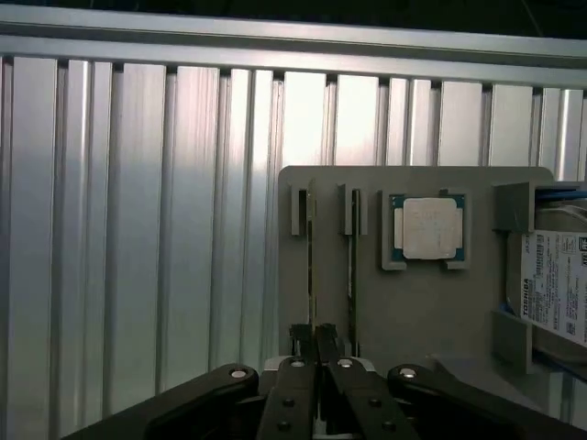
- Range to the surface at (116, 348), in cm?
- ~27.0 cm
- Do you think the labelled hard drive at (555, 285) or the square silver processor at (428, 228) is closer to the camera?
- the labelled hard drive
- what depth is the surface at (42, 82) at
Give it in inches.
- ~10.5 in
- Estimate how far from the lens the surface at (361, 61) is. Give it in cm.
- ~27.1 cm
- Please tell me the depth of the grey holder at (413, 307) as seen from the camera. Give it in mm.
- ~266 mm
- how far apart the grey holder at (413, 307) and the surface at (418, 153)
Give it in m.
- ~0.116 m
